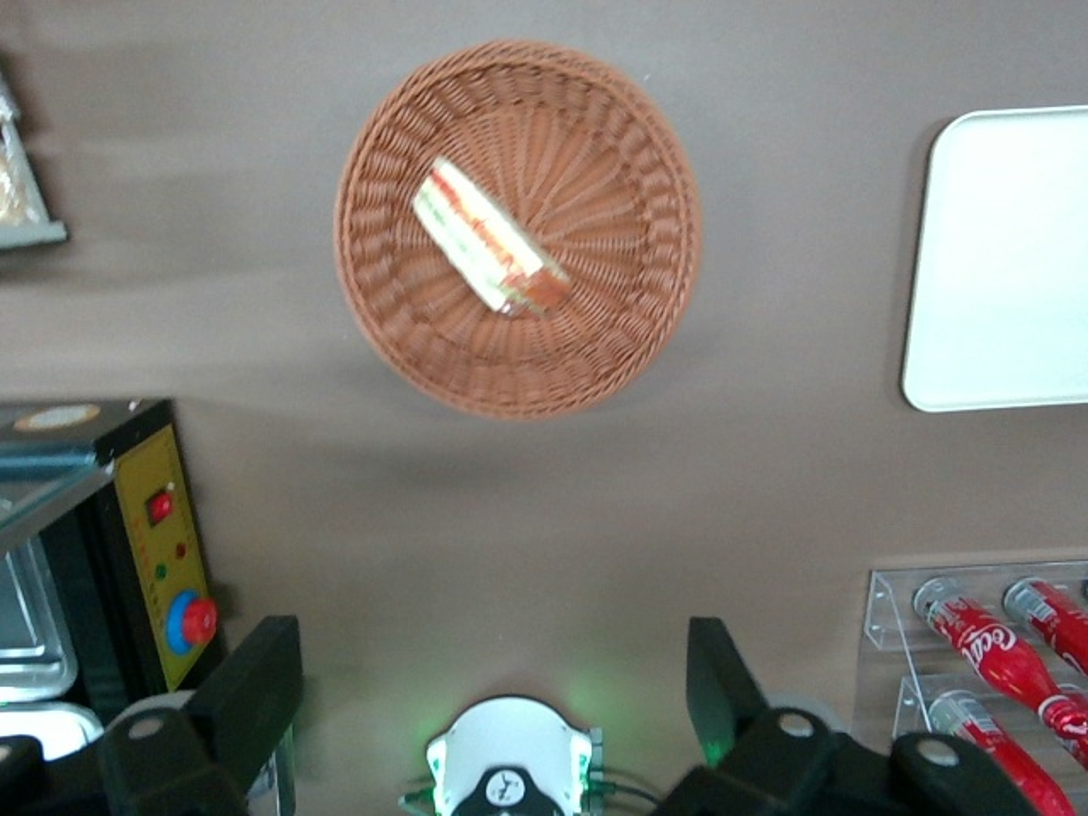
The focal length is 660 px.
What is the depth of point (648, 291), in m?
0.565
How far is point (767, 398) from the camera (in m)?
0.633
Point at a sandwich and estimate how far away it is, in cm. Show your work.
Position in the image: (492, 237)
Opposite edges: (457, 270), (511, 218)
Size in pixels = √((511 - 457)² + (270 - 218)²) = 75 px
True size ≈ 5.5 cm
Distance from the camera = focal length · true size / size in pixels = 660 · 5.5 / 75 = 48.4 cm
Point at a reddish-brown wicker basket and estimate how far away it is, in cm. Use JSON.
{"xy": [595, 366], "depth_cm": 58.1}
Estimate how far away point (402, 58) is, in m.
0.530
